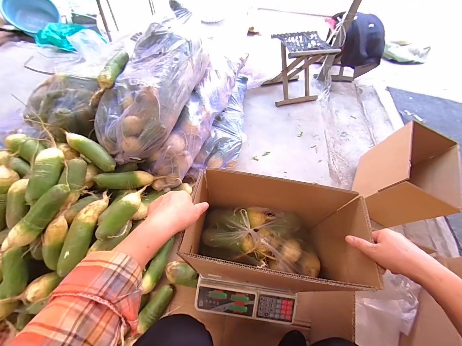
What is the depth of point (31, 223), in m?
0.50
